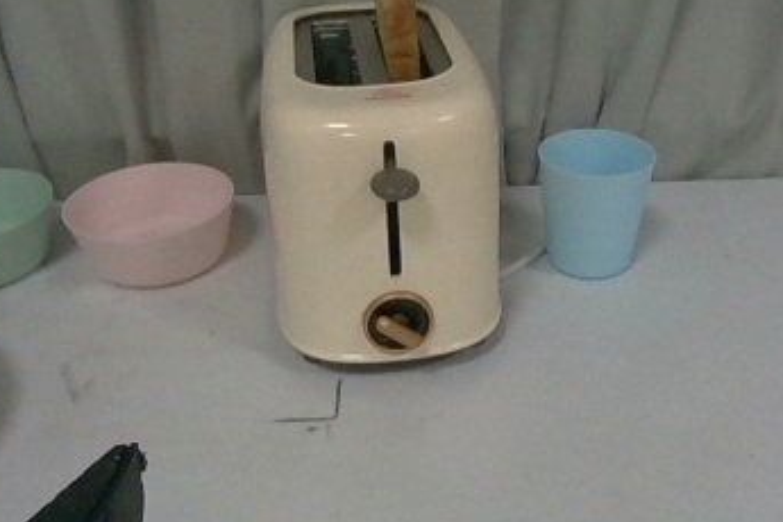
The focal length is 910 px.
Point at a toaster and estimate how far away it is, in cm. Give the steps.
Position in the image: (384, 173)
Edge pixels: (267, 185), (498, 182)
Apparent span = √((498 - 267)² + (185 - 182)²) = 231 px
Real span ≈ 12.6 cm
Depth = focal length × real span / apparent span = 910 × 12.6 / 231 = 49.6 cm
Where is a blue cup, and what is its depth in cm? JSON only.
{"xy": [595, 196], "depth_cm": 57.6}
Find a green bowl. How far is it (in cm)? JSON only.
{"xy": [1, 241], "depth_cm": 60.3}
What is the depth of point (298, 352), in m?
0.550
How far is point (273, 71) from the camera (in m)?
0.525
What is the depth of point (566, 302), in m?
0.592
